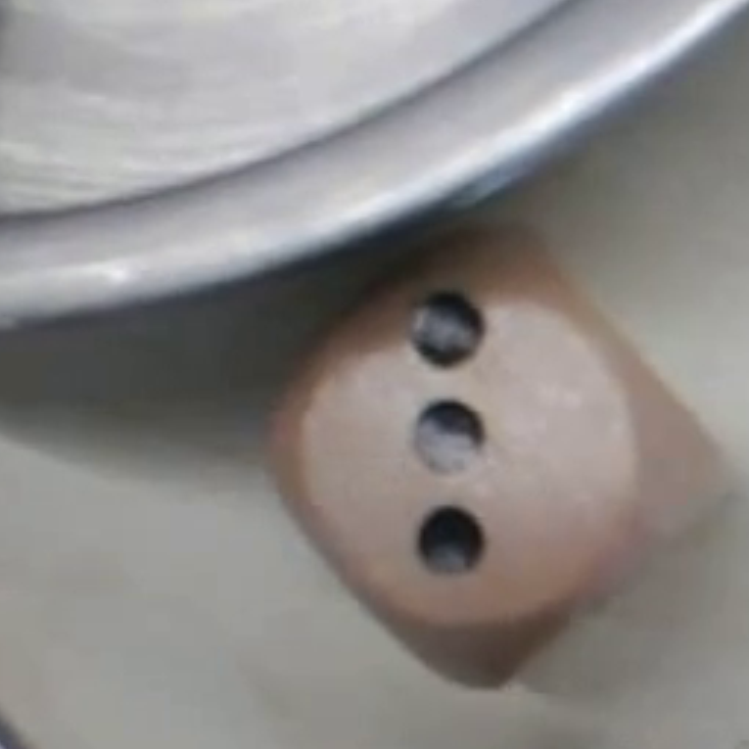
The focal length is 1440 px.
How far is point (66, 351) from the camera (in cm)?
14.5
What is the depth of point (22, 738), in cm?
14.5
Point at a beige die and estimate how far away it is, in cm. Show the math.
Location: (494, 483)
Edge pixels: (356, 310), (604, 599)
Span in the image = √((604 - 356)² + (599 - 310)²) = 381 px
True span ≈ 2.9 cm
Distance from the camera = focal length × true span / span in the image = 1440 × 2.9 / 381 = 11.0 cm
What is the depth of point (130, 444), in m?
0.14
